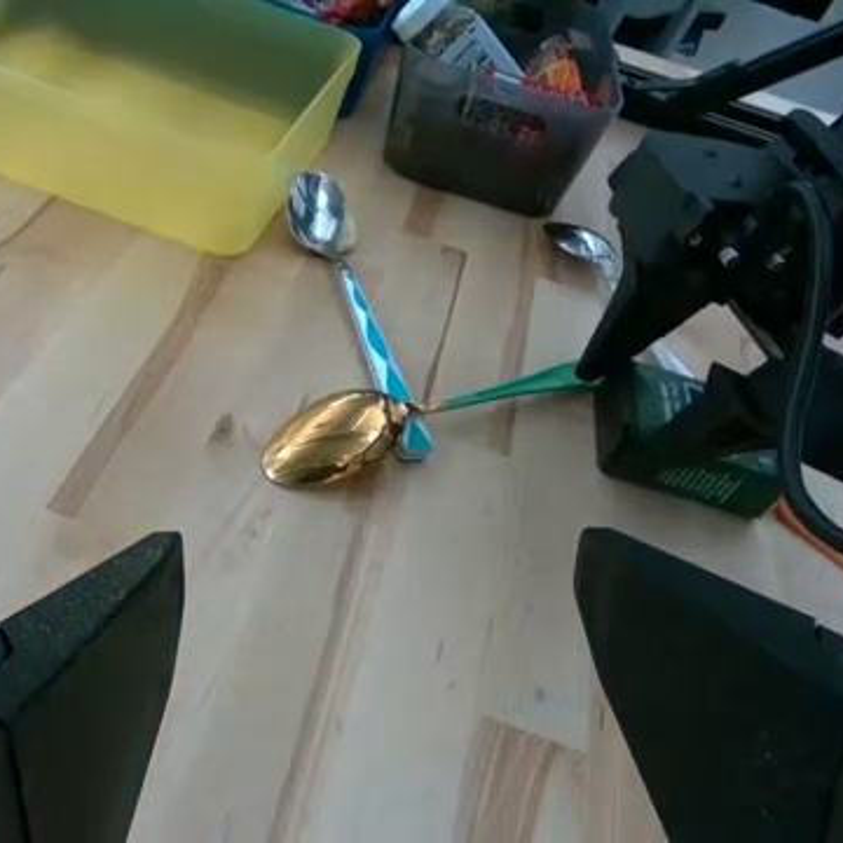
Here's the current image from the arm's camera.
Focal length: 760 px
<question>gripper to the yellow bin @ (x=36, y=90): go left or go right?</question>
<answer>Left, no doubt.</answer>
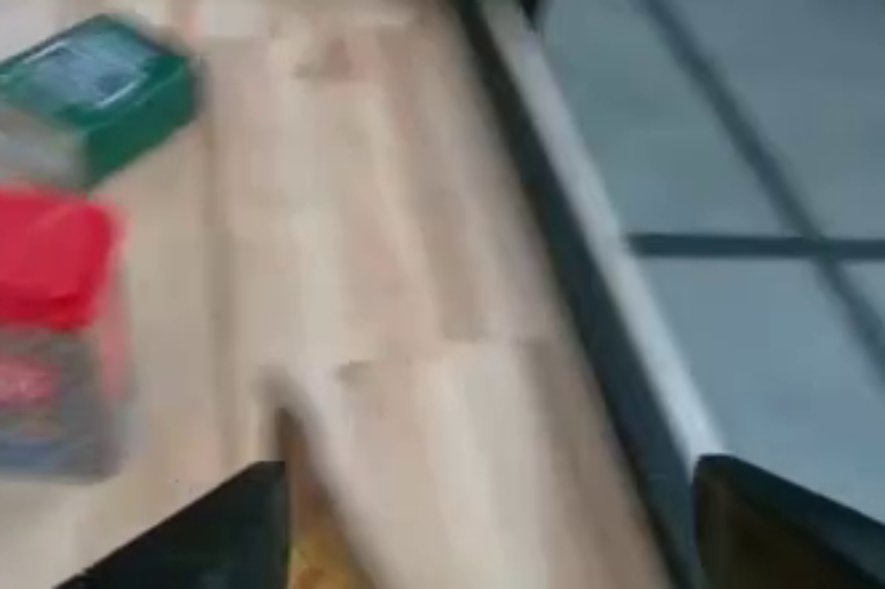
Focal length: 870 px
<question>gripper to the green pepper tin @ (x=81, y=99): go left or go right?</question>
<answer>Left, no doubt.</answer>
